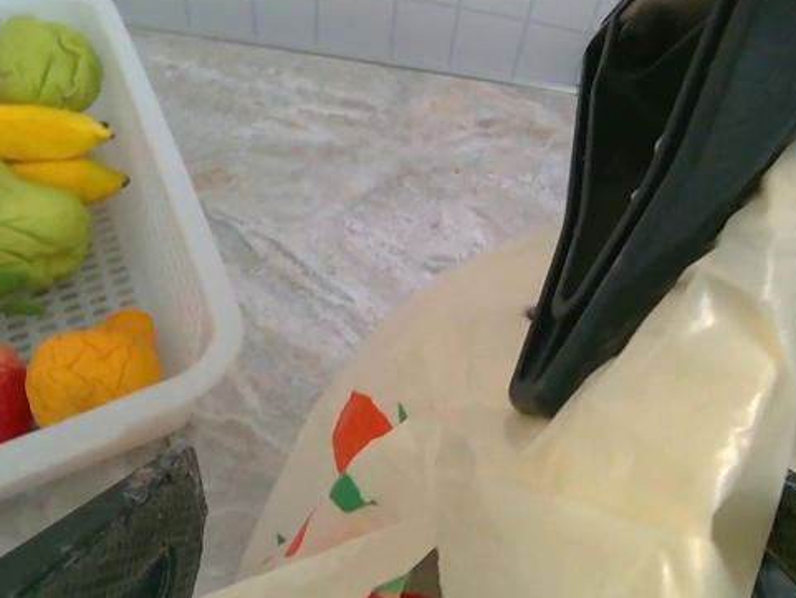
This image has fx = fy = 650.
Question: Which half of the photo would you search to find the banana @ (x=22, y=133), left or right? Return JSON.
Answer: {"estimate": "left"}

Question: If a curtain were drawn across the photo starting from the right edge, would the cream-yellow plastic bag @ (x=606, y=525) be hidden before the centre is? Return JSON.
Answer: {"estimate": "yes"}

